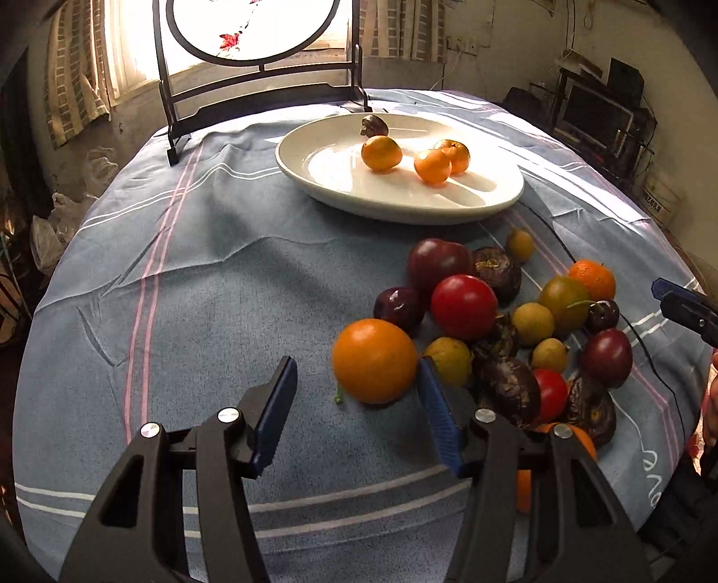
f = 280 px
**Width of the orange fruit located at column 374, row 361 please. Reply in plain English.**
Width-wise, the orange fruit located at column 374, row 361 comes in at 37 mm.

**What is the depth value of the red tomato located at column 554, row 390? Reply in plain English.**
The red tomato located at column 554, row 390 appears at a camera distance of 102 mm.

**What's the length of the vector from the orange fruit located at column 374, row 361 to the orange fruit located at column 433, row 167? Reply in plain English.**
The distance separating the orange fruit located at column 374, row 361 and the orange fruit located at column 433, row 167 is roughly 201 mm.

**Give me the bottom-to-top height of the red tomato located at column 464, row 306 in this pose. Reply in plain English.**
The red tomato located at column 464, row 306 stands 39 mm high.

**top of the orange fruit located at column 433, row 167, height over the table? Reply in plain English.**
The top of the orange fruit located at column 433, row 167 is 37 mm above the table.

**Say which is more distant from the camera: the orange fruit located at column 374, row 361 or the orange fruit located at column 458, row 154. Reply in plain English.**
For the orange fruit located at column 374, row 361 versus the orange fruit located at column 458, row 154, the deeper object is the orange fruit located at column 458, row 154.

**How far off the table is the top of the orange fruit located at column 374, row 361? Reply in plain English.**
Measured up from the table, the highest point of the orange fruit located at column 374, row 361 is at 36 mm.

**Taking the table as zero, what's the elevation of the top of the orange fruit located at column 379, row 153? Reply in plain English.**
The top of the orange fruit located at column 379, row 153 is 39 mm above the table.

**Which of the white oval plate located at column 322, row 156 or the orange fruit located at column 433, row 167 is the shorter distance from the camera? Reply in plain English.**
Comparing the white oval plate located at column 322, row 156 and the orange fruit located at column 433, row 167, the smaller distance from the camera belongs to the orange fruit.

